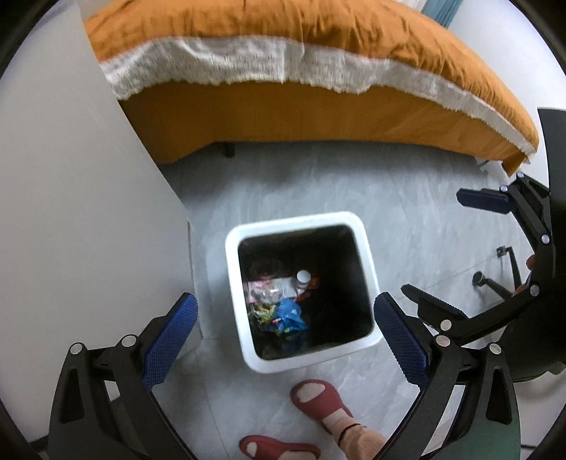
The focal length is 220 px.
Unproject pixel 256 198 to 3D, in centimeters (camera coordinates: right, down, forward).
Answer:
(-7.8, -11.4, 64.1)

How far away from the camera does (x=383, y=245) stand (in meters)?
0.635

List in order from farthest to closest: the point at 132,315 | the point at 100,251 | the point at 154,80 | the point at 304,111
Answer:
the point at 304,111 → the point at 154,80 → the point at 132,315 → the point at 100,251

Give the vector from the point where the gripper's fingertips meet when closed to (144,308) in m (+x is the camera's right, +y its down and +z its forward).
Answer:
(-0.178, 0.057, 0.096)

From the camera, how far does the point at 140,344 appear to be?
2.50 inches

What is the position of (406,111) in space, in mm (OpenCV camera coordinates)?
(342, -346, 456)

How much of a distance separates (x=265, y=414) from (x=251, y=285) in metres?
0.390

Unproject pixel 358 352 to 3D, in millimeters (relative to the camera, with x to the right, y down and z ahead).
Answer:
(217, 333, 534)

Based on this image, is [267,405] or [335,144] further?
[335,144]

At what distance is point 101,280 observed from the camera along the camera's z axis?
149 mm

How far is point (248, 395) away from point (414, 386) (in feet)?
1.805

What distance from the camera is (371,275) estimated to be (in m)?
0.299

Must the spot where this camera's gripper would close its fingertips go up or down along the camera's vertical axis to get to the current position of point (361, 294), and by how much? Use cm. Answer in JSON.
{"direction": "down", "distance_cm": 5.6}

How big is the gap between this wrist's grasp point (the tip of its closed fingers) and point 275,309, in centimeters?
38.3

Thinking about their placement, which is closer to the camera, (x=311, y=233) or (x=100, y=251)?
(x=100, y=251)

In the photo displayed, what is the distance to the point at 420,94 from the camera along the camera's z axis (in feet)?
1.209

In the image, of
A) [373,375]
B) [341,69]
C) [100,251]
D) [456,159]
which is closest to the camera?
[100,251]

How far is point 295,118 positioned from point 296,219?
0.313 meters

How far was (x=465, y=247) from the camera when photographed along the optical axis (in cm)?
67.3

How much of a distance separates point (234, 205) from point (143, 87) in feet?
1.402

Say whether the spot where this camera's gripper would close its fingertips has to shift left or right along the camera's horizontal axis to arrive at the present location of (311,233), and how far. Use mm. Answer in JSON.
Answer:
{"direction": "right", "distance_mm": 45}

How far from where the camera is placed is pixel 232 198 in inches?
24.95

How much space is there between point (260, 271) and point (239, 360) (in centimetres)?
25.7

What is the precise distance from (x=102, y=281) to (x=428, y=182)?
3.311 ft

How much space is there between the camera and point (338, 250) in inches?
15.35

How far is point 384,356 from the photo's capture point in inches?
21.00

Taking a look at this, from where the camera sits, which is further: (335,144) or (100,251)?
(335,144)
